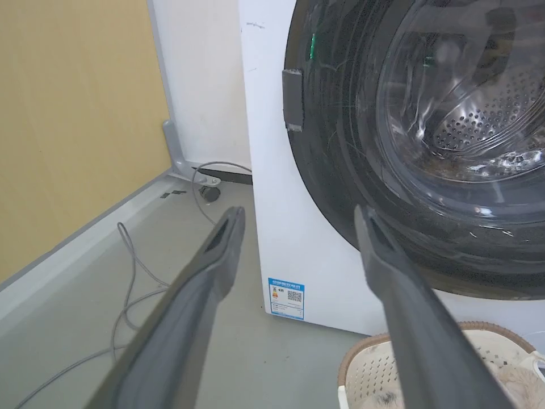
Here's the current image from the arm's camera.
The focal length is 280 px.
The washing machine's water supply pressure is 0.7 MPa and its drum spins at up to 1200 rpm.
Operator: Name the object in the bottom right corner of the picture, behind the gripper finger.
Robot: It is a pale basket with small holes and a brown rim.
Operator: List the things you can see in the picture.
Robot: A front-loading washing machine, a basket, grey cables, a yellowish panel and the gripper's two fingers are in view.
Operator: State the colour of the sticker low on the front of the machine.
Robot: Blue and white
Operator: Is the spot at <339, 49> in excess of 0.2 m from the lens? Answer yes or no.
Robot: yes
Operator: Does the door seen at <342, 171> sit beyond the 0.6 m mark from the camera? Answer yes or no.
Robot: no
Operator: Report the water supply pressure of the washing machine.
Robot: The washing machine's water supply pressure is 0.7 MPa.
